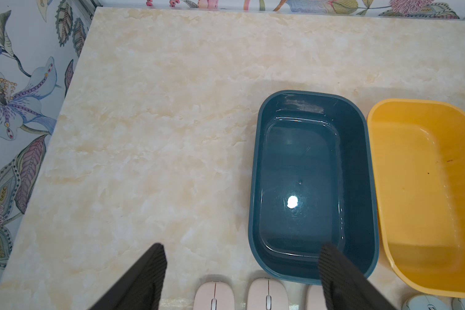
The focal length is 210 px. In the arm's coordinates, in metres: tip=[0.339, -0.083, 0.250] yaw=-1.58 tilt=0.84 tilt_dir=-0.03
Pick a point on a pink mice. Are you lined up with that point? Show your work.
Pink mice: pixel (213, 304)
Spot straight below the gripper: (241, 233)
Error right in the image ~ -0.037 m
Error up in the image ~ -0.078 m
Image right, in the arm's axes = (cos(yaw), sin(yaw)) = (cos(-1.58), sin(-1.58)) = (-0.009, -1.000)
Image up, in the arm's axes = (-sin(yaw), cos(yaw)) = (1.000, -0.009)
Move = error right * image right + error up * image up = -0.037 * (-0.009, -1.000) + (-0.078) * (1.000, -0.009) = (-0.078, 0.038) m
New position = tip + move = (0.339, -0.083) + (-0.078, 0.038) = (0.261, -0.045) m
Length of the move = sqrt((-0.078)**2 + 0.038**2) = 0.087 m
Lined up (within 0.02 m)? 0.087 >= 0.02, so no
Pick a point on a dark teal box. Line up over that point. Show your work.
Dark teal box: pixel (309, 182)
Spot straight below the gripper: (241, 233)
Error right in the image ~ 0.111 m
Error up in the image ~ 0.072 m
Image right, in the arm's axes = (cos(yaw), sin(yaw)) = (cos(-1.58), sin(-1.58)) = (-0.009, -1.000)
Image up, in the arm's axes = (-sin(yaw), cos(yaw)) = (1.000, -0.009)
Move = error right * image right + error up * image up = 0.111 * (-0.009, -1.000) + 0.072 * (1.000, -0.009) = (0.071, -0.112) m
New position = tip + move = (0.339, -0.083) + (0.071, -0.112) = (0.410, -0.195) m
Length of the move = sqrt(0.071**2 + (-0.112)**2) = 0.133 m
Lined up already (within 0.02 m)? 0.133 >= 0.02, so no
